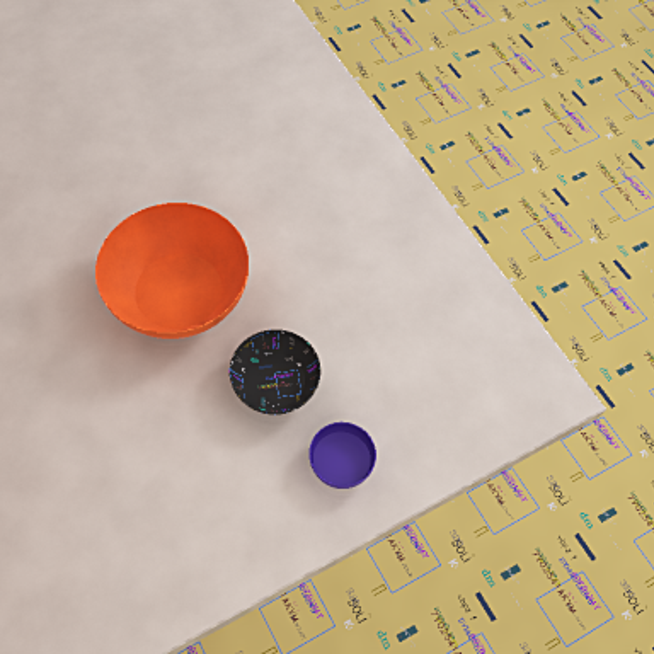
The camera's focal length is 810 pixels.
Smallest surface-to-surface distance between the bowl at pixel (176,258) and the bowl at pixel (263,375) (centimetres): 3.1 cm
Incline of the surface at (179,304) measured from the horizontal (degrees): 0°
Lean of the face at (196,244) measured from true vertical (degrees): 46°
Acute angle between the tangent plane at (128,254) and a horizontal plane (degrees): 52°
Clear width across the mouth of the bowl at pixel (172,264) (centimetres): 15.8 cm
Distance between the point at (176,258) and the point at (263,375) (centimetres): 17.6 cm
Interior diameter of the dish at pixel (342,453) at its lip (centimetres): 6.3 cm
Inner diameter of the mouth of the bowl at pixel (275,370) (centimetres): 9.1 cm
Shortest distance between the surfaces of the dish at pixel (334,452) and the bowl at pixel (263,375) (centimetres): 3.0 cm
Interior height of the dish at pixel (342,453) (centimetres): 1.7 cm
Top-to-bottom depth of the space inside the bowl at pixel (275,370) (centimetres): 2.6 cm
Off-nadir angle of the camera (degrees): 28°
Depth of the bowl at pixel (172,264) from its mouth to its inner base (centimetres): 5.3 cm
